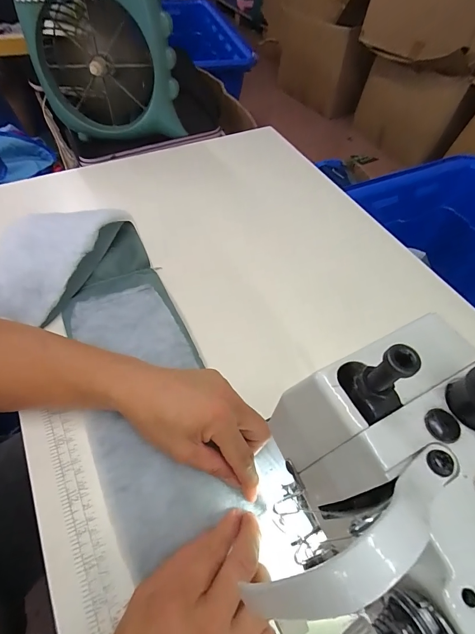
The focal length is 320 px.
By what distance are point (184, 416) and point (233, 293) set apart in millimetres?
340

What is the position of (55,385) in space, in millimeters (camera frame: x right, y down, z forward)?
(-158, 59, 274)

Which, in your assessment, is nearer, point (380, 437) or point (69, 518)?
point (380, 437)

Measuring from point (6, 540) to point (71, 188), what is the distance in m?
0.51

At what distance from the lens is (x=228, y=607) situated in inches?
7.99

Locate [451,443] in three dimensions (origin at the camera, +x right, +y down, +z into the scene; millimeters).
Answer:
(69, 41, 110)

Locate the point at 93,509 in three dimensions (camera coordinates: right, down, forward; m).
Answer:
(-0.124, 0.164, 0.274)

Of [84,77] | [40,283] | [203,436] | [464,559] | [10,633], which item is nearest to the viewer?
[464,559]

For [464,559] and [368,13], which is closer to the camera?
[464,559]

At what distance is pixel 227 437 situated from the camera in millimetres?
255

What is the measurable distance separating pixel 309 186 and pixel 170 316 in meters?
0.36

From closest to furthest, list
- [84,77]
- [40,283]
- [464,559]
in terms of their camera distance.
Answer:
[464,559], [40,283], [84,77]

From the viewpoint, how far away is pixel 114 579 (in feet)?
0.82

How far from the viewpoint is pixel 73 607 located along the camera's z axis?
426 millimetres

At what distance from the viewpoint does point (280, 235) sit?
1.854 ft

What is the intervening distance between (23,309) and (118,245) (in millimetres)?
135

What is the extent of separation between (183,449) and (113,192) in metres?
0.44

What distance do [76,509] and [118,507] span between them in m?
0.04

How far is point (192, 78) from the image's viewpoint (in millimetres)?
805

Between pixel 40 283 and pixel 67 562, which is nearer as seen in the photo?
pixel 40 283

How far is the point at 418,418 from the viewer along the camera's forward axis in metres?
0.11

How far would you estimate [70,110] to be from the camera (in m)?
0.58

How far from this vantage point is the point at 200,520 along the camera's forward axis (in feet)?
0.87
